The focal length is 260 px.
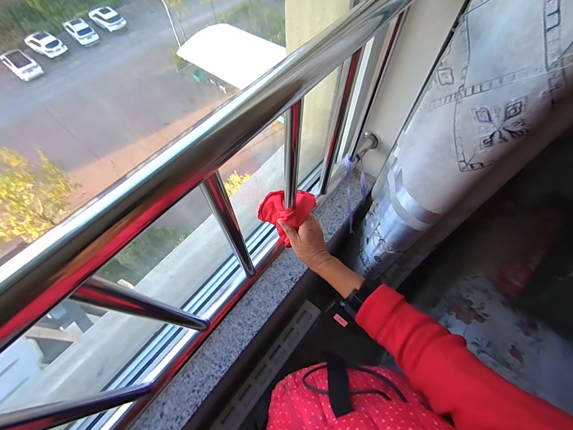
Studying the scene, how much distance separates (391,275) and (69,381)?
898mm

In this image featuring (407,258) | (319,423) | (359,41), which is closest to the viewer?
(359,41)

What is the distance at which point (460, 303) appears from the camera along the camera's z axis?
885 millimetres

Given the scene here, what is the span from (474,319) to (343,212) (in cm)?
57.4

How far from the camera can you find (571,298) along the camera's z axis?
83.0 cm

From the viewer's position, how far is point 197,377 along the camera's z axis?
56.6cm

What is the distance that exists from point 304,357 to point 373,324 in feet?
2.493

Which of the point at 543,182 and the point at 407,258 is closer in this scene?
the point at 407,258

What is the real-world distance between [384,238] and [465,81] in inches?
14.76

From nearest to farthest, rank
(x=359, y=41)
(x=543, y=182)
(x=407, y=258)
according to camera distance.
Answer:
1. (x=359, y=41)
2. (x=407, y=258)
3. (x=543, y=182)

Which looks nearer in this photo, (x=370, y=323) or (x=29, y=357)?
(x=370, y=323)

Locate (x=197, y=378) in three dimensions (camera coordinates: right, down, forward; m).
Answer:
(-0.193, 0.356, 0.566)

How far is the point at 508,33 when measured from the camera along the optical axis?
0.277 meters

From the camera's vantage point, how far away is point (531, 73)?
27.0 cm

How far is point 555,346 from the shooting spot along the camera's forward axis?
834 mm

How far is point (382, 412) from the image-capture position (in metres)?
0.288

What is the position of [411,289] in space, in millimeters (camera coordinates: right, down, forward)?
(589, 352, 1231)

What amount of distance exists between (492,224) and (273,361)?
952 millimetres

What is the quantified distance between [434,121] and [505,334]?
830mm

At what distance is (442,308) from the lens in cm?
94.3

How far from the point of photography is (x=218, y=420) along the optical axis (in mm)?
719

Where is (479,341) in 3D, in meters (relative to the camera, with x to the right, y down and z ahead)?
(0.605, 0.397, 0.815)
